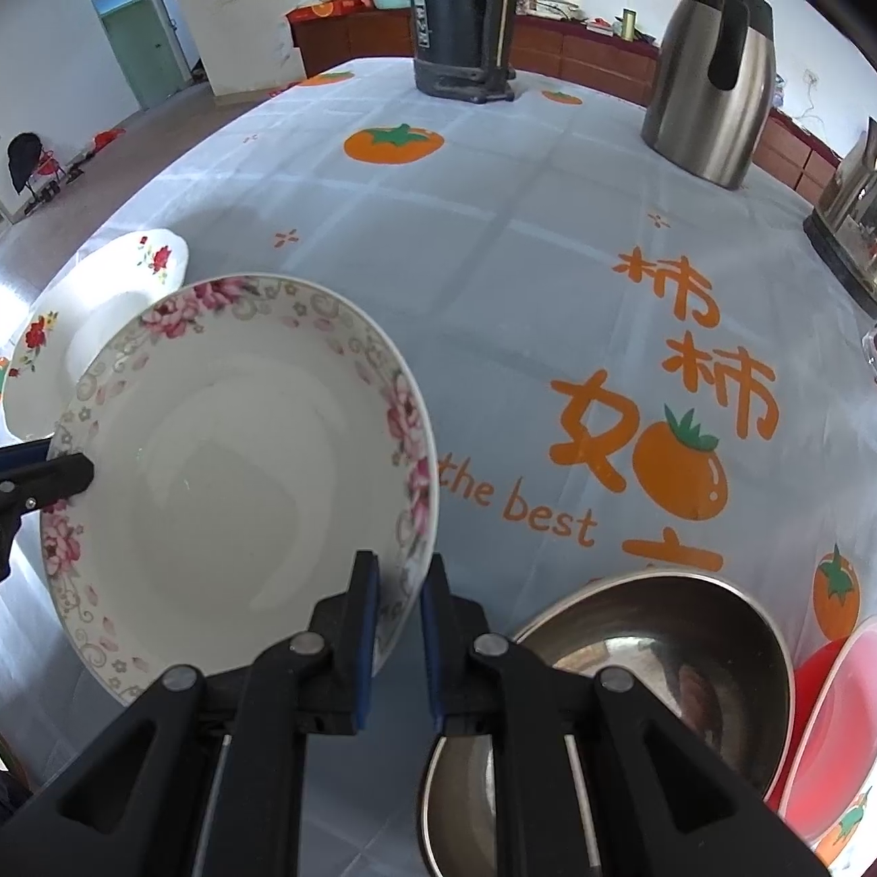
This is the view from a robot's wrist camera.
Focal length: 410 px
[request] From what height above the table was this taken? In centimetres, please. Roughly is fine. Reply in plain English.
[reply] It's 17 cm up.
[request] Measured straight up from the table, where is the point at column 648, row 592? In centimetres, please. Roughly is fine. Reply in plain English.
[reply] Its height is 5 cm.
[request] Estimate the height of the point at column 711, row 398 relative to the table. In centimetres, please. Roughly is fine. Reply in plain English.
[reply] Its height is 0 cm.
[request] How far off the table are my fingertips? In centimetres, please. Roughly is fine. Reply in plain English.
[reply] The tips are 3 cm up.
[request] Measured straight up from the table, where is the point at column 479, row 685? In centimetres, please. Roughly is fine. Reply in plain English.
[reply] It's 8 cm up.
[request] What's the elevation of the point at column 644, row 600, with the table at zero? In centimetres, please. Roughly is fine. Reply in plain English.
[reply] Its height is 5 cm.
